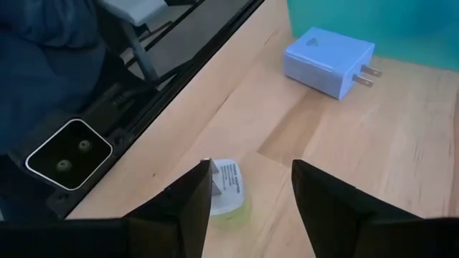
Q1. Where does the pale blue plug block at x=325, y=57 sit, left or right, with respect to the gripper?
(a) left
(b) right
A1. b

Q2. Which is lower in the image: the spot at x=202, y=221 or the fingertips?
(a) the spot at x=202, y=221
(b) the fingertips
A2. a

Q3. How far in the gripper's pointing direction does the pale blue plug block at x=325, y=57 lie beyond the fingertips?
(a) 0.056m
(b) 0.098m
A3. b

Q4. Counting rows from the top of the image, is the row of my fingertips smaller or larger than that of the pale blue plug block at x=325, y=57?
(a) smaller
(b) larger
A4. b

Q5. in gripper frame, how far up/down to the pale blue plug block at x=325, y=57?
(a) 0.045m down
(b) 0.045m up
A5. b

